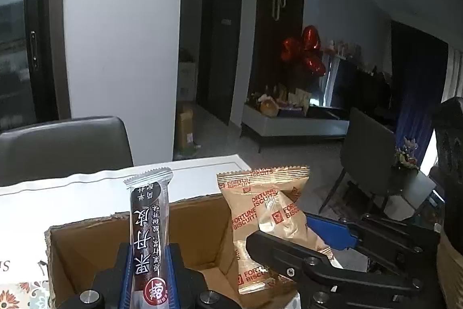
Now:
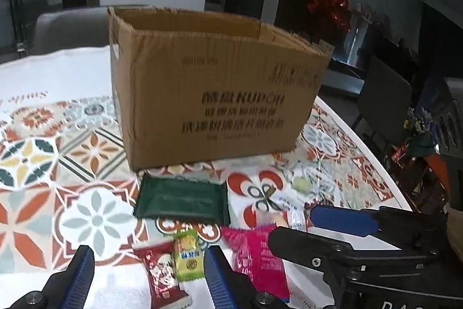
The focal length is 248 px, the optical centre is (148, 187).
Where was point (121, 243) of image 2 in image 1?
out of view
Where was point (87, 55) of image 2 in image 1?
[48, 190]
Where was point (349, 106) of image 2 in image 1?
[330, 151]
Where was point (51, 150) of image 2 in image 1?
out of view
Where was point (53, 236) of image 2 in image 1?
out of view
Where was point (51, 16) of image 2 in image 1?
[11, 135]
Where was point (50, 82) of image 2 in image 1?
[12, 244]
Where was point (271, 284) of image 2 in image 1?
out of view
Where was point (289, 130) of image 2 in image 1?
out of view
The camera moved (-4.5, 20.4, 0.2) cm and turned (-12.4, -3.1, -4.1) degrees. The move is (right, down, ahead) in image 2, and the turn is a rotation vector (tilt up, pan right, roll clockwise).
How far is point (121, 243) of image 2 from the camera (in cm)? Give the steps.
Match in image 1: out of view, so can't triangulate
Estimated depth ≈ 21.7 cm
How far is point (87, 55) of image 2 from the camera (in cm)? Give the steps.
Match in image 1: (48, 190)
Lens distortion: too large to triangulate
Estimated depth ≈ 53.3 cm
